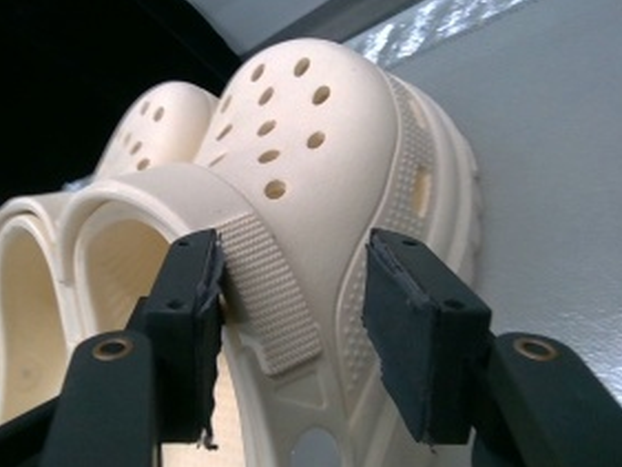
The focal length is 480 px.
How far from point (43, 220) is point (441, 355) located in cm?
15.1

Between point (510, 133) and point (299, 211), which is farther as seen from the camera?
point (510, 133)

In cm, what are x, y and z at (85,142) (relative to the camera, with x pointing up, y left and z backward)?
(19.8, 49.1, -99.7)

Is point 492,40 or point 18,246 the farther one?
point 492,40

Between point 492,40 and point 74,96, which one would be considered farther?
point 74,96

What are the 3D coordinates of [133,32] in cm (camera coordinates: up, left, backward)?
(44.8, 39.3, -103.3)

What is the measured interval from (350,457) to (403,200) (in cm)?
7.5

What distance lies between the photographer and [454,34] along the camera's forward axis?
233mm

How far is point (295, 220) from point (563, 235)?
93 millimetres

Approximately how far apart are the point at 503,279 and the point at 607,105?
0.070 m

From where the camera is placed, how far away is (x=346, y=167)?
14.5 centimetres

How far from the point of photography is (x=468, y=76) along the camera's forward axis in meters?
0.217

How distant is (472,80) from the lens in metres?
0.215

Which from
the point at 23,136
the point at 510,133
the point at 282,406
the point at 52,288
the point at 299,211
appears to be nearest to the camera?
the point at 282,406

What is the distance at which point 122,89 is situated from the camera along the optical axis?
103.4 cm

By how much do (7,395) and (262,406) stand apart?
18.4 cm

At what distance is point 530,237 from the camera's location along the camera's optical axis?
0.557ft

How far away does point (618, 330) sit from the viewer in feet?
0.478

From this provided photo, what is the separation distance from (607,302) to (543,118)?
7.3 cm

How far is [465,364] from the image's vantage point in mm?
74

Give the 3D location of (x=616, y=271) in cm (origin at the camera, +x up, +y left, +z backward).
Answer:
(-1.1, -8.9, -15.2)

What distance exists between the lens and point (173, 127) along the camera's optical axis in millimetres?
233

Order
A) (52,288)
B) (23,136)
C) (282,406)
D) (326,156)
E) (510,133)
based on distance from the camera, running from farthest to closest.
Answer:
(23,136), (52,288), (510,133), (326,156), (282,406)
